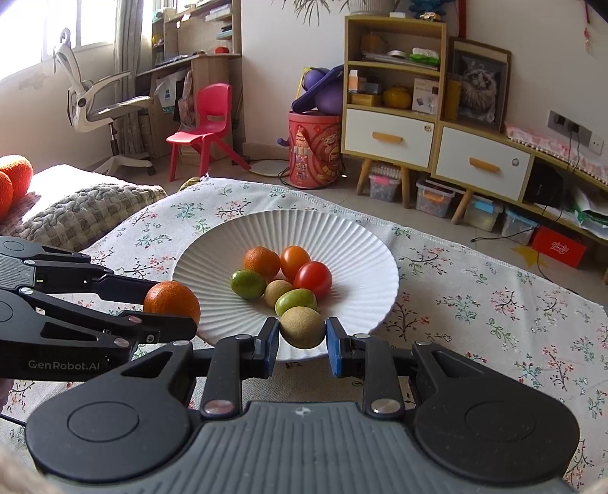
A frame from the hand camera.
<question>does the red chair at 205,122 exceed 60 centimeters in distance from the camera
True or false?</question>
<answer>True.</answer>
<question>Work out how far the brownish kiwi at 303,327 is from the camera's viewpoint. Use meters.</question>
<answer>Roughly 0.132 meters.</answer>
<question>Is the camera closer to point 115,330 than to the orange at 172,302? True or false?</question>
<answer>True.</answer>
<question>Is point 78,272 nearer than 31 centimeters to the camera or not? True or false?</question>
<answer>True.</answer>
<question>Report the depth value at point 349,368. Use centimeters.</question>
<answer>Roughly 9.4 centimeters.</answer>
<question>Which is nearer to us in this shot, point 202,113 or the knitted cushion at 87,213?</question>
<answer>The knitted cushion at 87,213.</answer>
